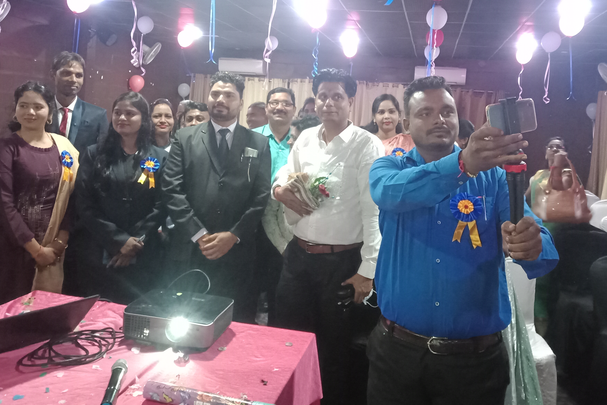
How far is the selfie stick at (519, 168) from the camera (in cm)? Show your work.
Edge pixels: (511, 97), (517, 223)
True size ≈ 30.2 cm
Apparent size = √((517 − 511)² + (223 − 97)²) = 126 px
Focal length ≈ 580 px
Depth = focal length × true size / apparent size = 580 × 30.2 / 126 = 139.0 cm
